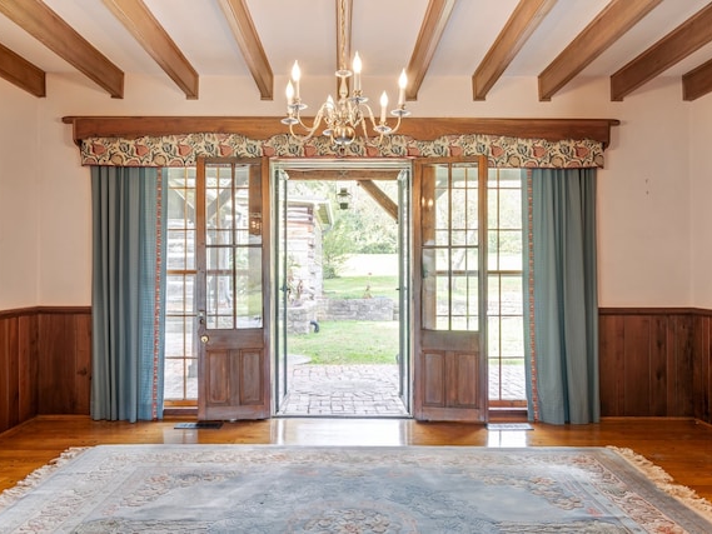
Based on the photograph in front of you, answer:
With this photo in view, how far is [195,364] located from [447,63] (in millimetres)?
3424

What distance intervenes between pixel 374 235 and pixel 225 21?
389 inches

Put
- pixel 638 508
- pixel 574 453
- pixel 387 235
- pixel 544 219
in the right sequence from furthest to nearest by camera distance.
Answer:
pixel 387 235, pixel 544 219, pixel 574 453, pixel 638 508

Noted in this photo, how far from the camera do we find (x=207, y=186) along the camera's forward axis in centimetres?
457

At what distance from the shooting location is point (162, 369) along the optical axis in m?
4.61

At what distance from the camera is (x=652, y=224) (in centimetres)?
473

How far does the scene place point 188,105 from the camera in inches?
184

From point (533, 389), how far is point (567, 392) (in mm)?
276

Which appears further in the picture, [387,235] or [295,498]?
[387,235]

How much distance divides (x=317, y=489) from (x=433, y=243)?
2.32 metres

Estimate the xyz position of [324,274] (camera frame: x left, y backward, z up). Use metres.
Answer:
(0.74, -12.71, -0.18)

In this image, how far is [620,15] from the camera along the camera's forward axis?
3378 millimetres

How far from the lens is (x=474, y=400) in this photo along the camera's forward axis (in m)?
4.57

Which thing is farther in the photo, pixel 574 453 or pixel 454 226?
pixel 454 226

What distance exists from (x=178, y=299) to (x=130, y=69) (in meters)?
2.02

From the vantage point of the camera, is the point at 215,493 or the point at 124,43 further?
the point at 124,43

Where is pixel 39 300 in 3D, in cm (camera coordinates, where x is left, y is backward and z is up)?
(275, -462, -29)

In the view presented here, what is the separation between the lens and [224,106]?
4.68 m

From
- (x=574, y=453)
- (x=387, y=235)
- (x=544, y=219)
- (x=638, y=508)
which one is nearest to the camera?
(x=638, y=508)

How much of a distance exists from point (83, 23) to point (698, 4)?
4.01 meters

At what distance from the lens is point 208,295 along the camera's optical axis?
457 centimetres

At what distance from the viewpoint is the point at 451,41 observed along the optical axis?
404cm

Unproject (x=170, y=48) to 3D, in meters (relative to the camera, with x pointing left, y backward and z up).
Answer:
(1.37, -3.96, 1.62)
